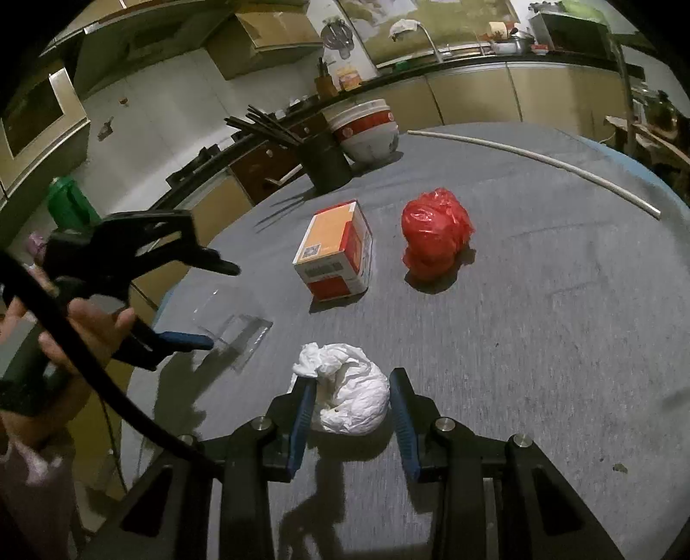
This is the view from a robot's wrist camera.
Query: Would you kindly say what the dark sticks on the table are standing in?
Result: The dark sticks are standing in a black cylindrical holder.
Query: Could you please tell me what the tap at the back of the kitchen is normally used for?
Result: Supplying water
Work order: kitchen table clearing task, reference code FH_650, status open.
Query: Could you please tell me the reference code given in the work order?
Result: The reference code is FH_650.
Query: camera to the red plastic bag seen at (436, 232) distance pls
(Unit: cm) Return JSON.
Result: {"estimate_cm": 16.7}
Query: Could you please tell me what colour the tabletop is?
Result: Grey
